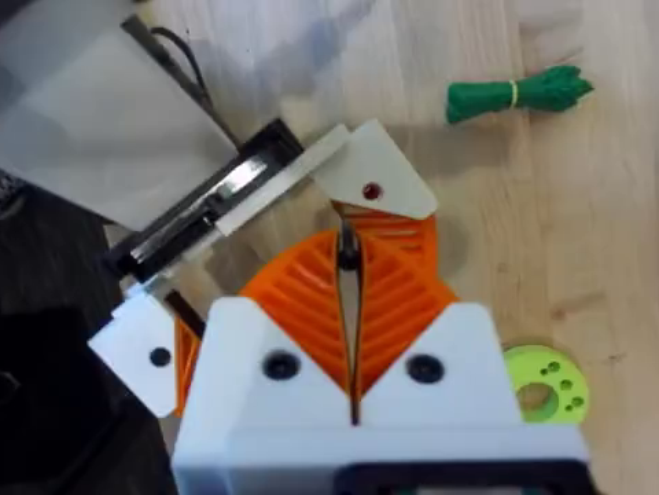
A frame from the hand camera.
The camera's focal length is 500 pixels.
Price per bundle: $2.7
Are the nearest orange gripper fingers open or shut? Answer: The nearest orange fingers are nearly shut, with only a narrow gap between them.
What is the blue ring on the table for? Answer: The ring is lime green, not blue; its purpose isn't clear.
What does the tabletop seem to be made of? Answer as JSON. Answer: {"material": "wood"}
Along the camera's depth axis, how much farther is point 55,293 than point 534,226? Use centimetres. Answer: 91.2 cm
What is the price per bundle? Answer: $2.7 per bundle
